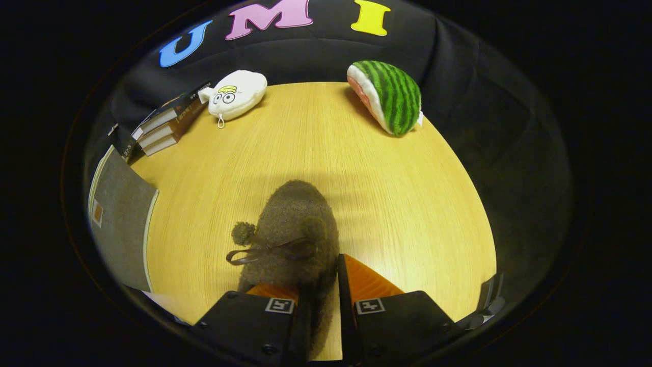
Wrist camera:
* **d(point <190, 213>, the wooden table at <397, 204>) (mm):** 319
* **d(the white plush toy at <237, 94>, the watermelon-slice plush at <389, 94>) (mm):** 334
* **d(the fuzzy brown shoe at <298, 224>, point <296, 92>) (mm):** 487
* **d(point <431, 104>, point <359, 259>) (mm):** 904
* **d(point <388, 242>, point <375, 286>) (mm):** 106
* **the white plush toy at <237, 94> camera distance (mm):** 284
